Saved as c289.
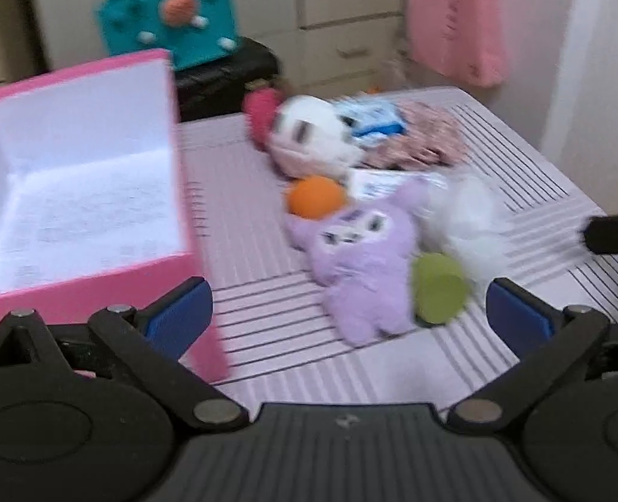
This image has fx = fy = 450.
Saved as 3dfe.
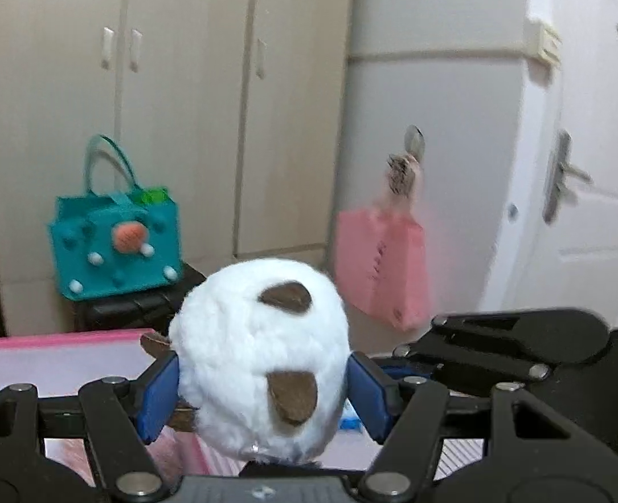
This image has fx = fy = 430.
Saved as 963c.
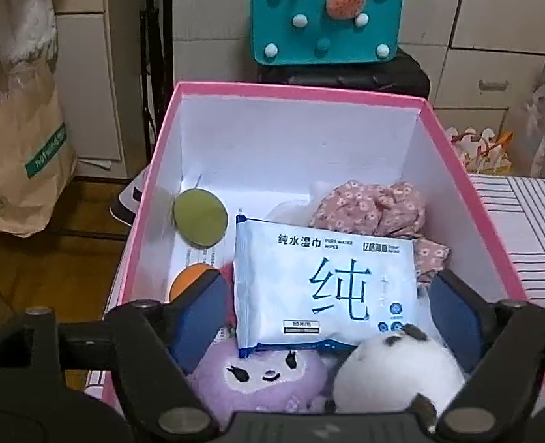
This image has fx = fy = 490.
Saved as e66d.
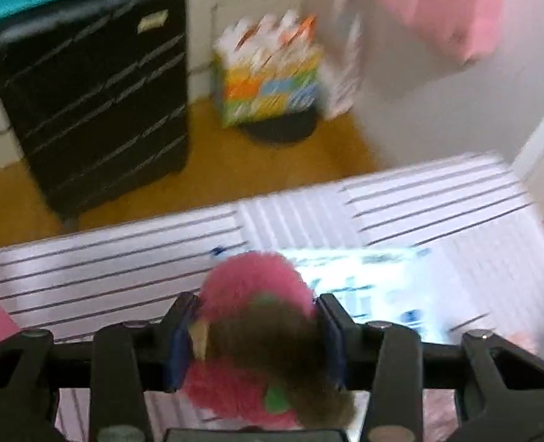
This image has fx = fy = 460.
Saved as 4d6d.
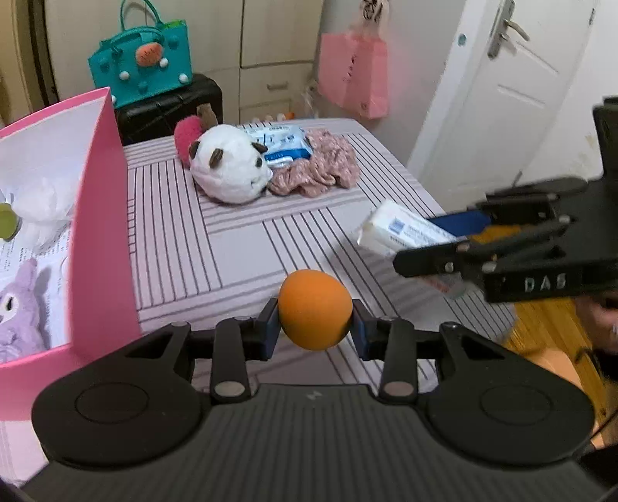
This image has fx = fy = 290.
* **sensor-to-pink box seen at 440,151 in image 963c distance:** 35 centimetres.
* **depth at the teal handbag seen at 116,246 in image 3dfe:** 85 centimetres.
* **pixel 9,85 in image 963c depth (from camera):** 95 centimetres.
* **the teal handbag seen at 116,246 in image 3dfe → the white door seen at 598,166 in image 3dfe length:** 126 centimetres.
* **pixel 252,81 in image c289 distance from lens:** 97 centimetres.
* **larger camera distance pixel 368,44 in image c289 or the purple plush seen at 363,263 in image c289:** Pixel 368,44 in image c289.
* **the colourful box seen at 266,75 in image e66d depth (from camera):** 106 centimetres.
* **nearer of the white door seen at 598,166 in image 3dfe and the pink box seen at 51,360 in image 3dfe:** The pink box.
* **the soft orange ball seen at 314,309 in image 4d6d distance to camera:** 14 centimetres.
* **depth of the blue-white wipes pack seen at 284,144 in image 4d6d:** 32 centimetres.
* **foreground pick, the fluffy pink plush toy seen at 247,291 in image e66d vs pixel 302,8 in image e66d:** The fluffy pink plush toy seen at 247,291 in image e66d.
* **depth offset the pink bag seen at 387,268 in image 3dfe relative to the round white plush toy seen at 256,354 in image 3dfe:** 98 centimetres.
